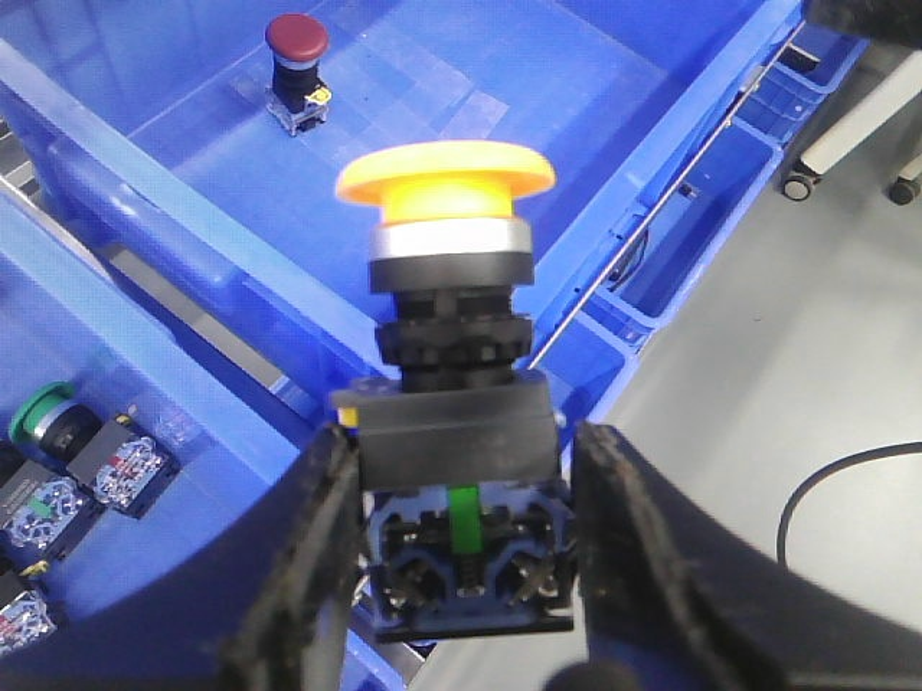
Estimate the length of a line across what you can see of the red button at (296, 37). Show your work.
Physical span ≈ 3.8 cm
Edges: (265, 37), (327, 37)
Span in the image = 327 − 265 = 62 px
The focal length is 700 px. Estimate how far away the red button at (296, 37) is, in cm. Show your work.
Distance = focal length × physical span / span in the image = 700 × 3.8 / 62 = 42.9 cm
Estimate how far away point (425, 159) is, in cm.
10.8
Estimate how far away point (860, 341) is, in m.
1.400
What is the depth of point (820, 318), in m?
1.426
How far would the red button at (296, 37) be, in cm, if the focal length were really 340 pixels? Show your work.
Distance = focal length × physical span / span in the image = 340 × 3.8 / 62 = 20.8 cm
